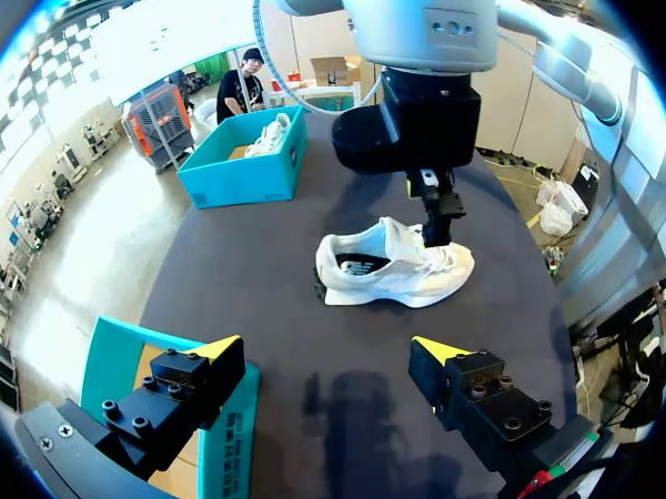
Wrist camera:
Operator: I'd like to know the distance between the sneaker at (392,268) and the point at (369,322).
Robot: Roughly 0.111 meters.
Operator: what depth is the sneaker at (392,268) at
Robot: Roughly 0.328 meters.
Operator: Where along the depth axis is the point at (481,240), counting from the camera?
Robot: Roughly 0.464 meters.
Operator: Depth-wise, the point at (454,190) or the point at (161,286): which comes first?
Robot: The point at (161,286).
Operator: ok so the point at (276,447) and the point at (520,173), which one is further away from the camera in this shot
Robot: The point at (520,173).
Operator: Guess how far the point at (369,322) is from the lens.
Robot: Roughly 0.380 meters.
